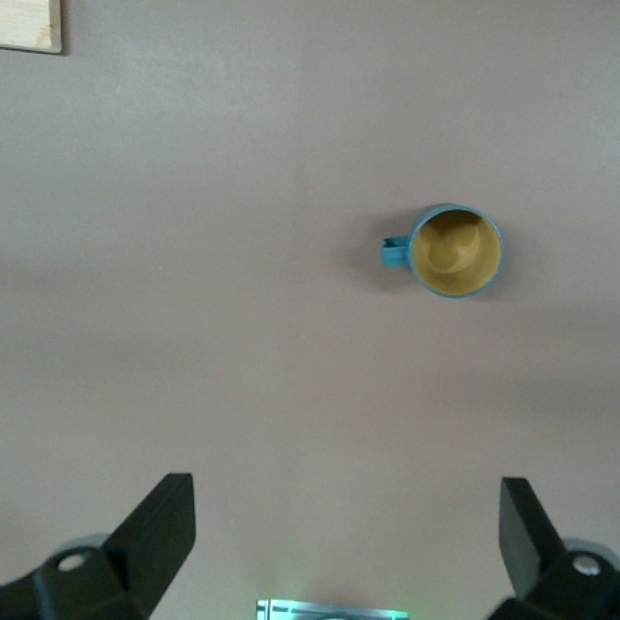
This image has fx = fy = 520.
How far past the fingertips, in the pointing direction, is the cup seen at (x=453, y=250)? 39.6 cm
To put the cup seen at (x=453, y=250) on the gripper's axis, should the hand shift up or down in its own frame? up
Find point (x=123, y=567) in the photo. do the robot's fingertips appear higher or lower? higher
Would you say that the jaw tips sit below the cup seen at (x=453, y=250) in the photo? yes
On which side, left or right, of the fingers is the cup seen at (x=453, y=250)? right
